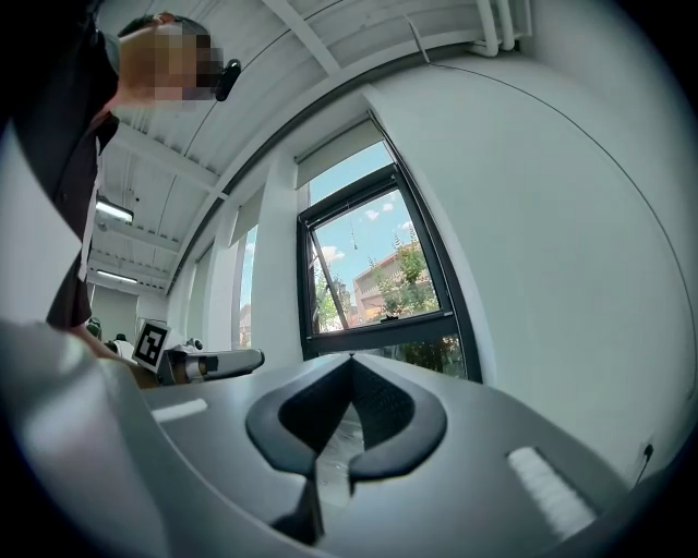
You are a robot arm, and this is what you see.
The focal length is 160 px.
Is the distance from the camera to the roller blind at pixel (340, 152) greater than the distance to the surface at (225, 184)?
No.
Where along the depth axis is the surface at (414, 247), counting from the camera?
78.3 cm or so.
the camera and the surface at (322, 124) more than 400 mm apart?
Yes.
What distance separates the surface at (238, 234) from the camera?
It's about 128.0 cm away.
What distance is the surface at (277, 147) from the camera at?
It's roughly 108.4 cm from the lens.
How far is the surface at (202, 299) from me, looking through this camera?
It's about 158.6 cm away.
